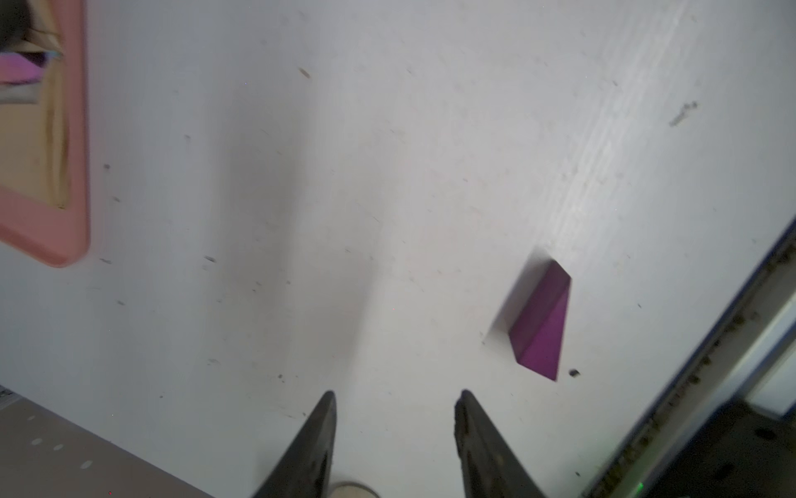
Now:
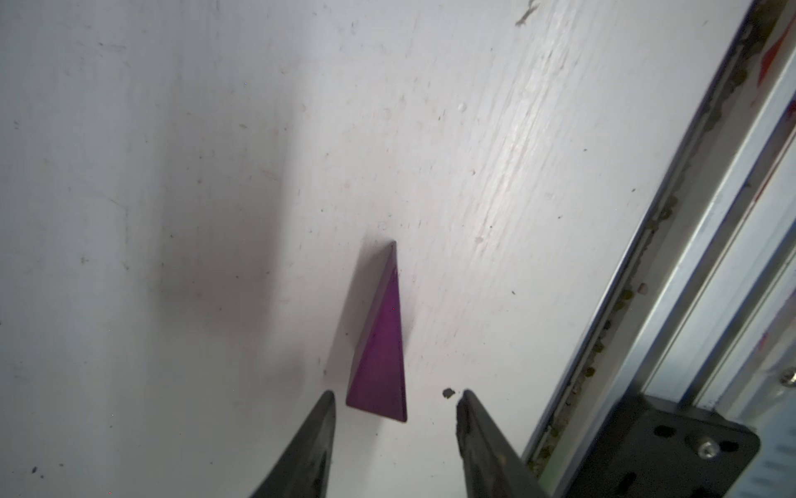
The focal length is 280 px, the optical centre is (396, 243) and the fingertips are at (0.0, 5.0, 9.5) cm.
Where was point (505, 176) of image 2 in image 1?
[645, 223]
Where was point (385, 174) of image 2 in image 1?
[554, 215]
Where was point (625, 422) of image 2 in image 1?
[725, 423]
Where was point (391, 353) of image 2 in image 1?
[555, 334]
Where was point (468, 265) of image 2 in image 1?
[606, 281]
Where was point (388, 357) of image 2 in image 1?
[551, 336]
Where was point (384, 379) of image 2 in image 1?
[546, 350]
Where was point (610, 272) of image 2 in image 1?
[725, 301]
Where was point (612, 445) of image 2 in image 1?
[712, 440]
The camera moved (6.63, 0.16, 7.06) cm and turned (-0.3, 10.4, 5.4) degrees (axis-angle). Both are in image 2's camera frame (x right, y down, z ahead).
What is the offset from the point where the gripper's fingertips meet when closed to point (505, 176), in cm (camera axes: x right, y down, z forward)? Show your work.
In image 1: (645, 223)
Lens distortion: small
Corrected for the turn = (645, 223) rotated by (0.3, -10.4, -5.4) degrees = (564, 206)
Shift in x = 564 − 505 = 59 px
Pixels from centre = 564 − 396 = 168 px
Depth = (focal length × move right − pixels from centre × move ahead) ÷ shift = (280 × 6.63 − 168 × 7.06) ÷ 59 = (1856.4 − 1186.08) ÷ 59 = 670.32 ÷ 59 = 11.4 cm
Right of the camera ≈ 4.5 cm
Down from the camera ≈ -2.5 cm
From the fingertips = (right, down, depth) − fingertips = (4.5, -2.5, 11.4) − (0.0, 5.0, 9.5) = (4.5, -7.5, 1.9) cm
Would closing now pinch that exact spot? no
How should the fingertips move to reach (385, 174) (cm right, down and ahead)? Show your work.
In image 1: (554, 215)
Lens distortion: small
Corrected for the turn = (554, 215) rotated by (0.3, -10.4, -5.4) degrees = (490, 204)
Shift in x = 490 − 385 = 105 px
Pixels from centre = 490 − 396 = 94 px
Depth = (focal length × move right − pixels from centre × move ahead) ÷ shift = (280 × 6.63 − 94 × 7.06) ÷ 105 = (1856.4 − 663.64) ÷ 105 = 1192.76 ÷ 105 = 11.4 cm
Right of the camera ≈ -0.4 cm
Down from the camera ≈ -2.6 cm
From the fingertips = (right, down, depth) − fingertips = (-0.4, -2.6, 11.4) − (0.0, 5.0, 9.5) = (-0.4, -7.6, 1.9) cm
Would closing now pinch that exact spot? no
